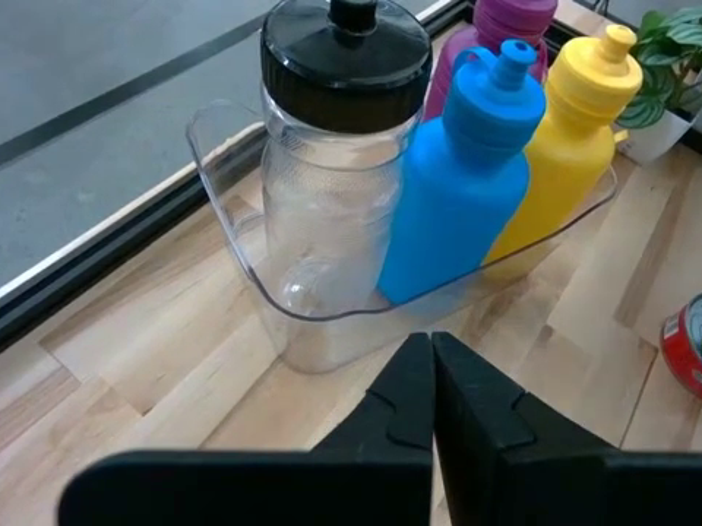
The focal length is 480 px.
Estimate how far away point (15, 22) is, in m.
1.62
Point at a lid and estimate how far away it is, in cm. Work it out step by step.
Position in the image: (347, 59)
Endpoints: (262, 66), (430, 66)
Apparent span = 430 − 262 = 168 px
Real span ≈ 6.3 cm
Depth = focal length × real span / apparent span = 480 × 6.3 / 168 = 18.0 cm
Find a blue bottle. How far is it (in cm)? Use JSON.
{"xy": [464, 168], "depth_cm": 24.5}
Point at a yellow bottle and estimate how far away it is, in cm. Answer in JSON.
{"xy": [594, 78], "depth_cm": 24.5}
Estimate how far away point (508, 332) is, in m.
0.36
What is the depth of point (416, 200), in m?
0.26
